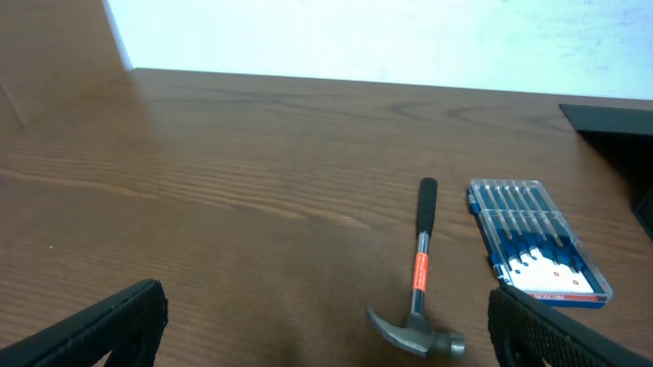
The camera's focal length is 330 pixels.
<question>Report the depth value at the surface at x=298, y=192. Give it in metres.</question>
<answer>The z-distance from the camera to the surface at x=298, y=192 is 0.351 metres.</answer>
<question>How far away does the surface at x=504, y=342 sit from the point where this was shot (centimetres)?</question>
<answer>The surface at x=504, y=342 appears at a camera distance of 8.7 centimetres.</answer>
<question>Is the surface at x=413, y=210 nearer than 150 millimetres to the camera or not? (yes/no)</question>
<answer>No.</answer>
